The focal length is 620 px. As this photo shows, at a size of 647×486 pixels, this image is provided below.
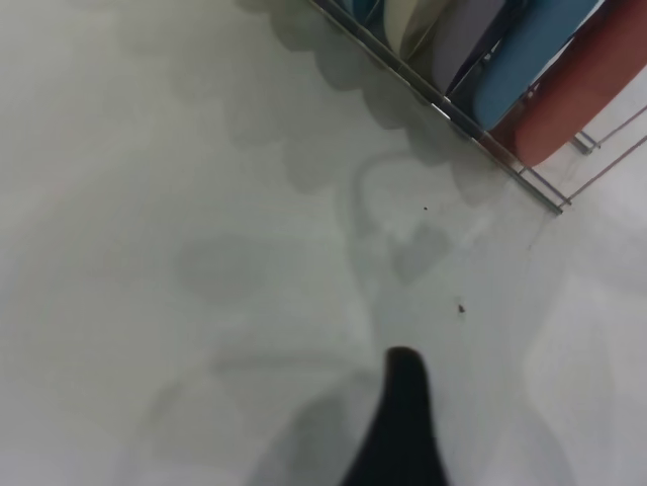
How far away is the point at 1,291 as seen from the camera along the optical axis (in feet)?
0.788

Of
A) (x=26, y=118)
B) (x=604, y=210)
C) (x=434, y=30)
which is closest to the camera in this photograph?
(x=26, y=118)

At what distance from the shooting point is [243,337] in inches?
10.87

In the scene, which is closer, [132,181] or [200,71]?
[132,181]

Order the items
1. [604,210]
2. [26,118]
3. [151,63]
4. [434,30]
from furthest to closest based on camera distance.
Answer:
[604,210], [434,30], [151,63], [26,118]

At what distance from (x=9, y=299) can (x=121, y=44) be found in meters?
0.151

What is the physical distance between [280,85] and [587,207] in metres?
0.233

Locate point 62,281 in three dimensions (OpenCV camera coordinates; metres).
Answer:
(-0.108, 0.013, 0.252)

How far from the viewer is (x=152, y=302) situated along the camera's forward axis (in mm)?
265

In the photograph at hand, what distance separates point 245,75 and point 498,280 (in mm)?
188

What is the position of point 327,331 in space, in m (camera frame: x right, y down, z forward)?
(-0.002, 0.039, 0.297)

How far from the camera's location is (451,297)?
0.342 metres

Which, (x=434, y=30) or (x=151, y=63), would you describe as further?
(x=434, y=30)

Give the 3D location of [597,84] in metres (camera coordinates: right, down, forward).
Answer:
(0.136, -0.084, 0.317)

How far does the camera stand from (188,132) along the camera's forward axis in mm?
315

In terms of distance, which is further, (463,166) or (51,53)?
(463,166)

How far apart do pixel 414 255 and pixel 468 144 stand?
108 mm

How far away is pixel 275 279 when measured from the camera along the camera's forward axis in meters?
0.297

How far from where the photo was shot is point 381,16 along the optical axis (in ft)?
1.276

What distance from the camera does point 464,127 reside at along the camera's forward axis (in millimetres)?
410

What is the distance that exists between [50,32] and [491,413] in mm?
290

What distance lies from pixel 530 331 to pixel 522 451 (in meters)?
0.071

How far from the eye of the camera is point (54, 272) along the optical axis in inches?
9.93
